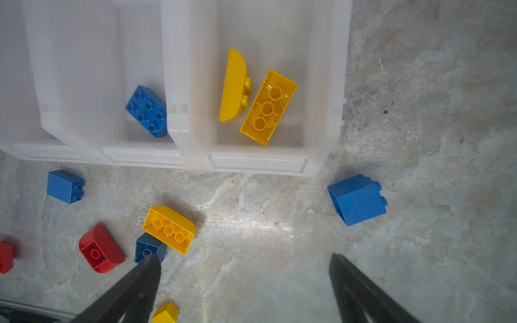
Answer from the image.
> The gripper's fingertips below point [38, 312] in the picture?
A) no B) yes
A)
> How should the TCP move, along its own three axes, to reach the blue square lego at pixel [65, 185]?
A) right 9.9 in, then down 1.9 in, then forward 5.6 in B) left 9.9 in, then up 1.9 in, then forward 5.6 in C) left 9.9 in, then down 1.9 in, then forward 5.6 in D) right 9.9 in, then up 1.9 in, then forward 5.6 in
C)
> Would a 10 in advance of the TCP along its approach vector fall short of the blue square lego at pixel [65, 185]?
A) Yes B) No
B)
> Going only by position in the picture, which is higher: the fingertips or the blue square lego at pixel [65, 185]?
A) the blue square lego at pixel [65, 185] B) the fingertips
A)
